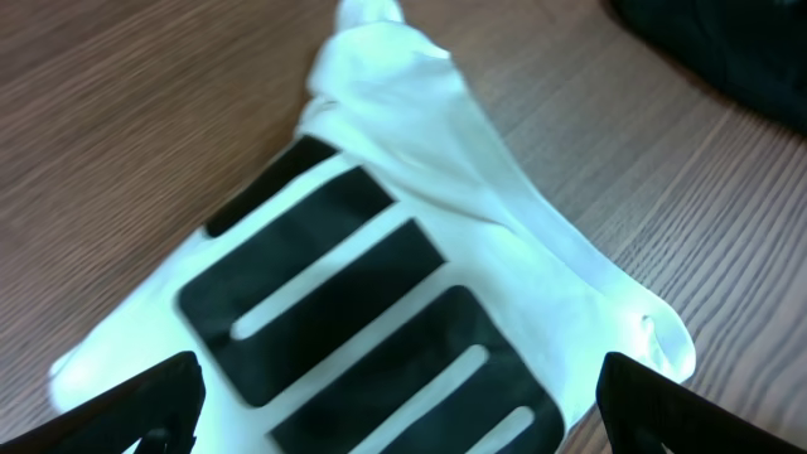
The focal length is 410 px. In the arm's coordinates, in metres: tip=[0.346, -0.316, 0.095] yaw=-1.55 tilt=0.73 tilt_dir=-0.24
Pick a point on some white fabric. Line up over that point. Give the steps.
White fabric: pixel (394, 111)
Where the gripper would land: (368, 357)
Gap right in the image ~ 0.008 m
Gap up in the image ~ 0.096 m
Image right, in the arm's axes = (cos(yaw), sin(yaw)) = (cos(-1.55), sin(-1.55)) = (0.021, -1.000)
Image up, in the arm's axes = (-sin(yaw), cos(yaw)) = (1.000, 0.021)
Move = gap right * image right + gap up * image up = 0.008 * (0.021, -1.000) + 0.096 * (1.000, 0.021) = (0.096, -0.006) m
New position = tip + move = (0.346, -0.316) + (0.096, -0.006) = (0.442, -0.322) m
Distance to move = sqrt(0.096**2 + (-0.006)**2) = 0.096 m
Lined up to begin with (within 0.02 m)? 0.096 >= 0.02, so no
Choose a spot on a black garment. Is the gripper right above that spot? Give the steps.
Black garment: pixel (735, 38)
Where the gripper would land: (368, 357)
Gap right in the image ~ 0.260 m
Gap up in the image ~ 0.211 m
Image right, in the arm's axes = (cos(yaw), sin(yaw)) = (cos(-1.55), sin(-1.55)) = (0.021, -1.000)
Image up, in the arm's axes = (-sin(yaw), cos(yaw)) = (1.000, 0.021)
Move = gap right * image right + gap up * image up = 0.260 * (0.021, -1.000) + 0.211 * (1.000, 0.021) = (0.216, -0.256) m
New position = tip + move = (0.346, -0.316) + (0.216, -0.256) = (0.562, -0.572) m
Distance to move = sqrt(0.216**2 + (-0.256)**2) = 0.335 m
Lined up (within 0.02 m)? 0.335 >= 0.02, so no
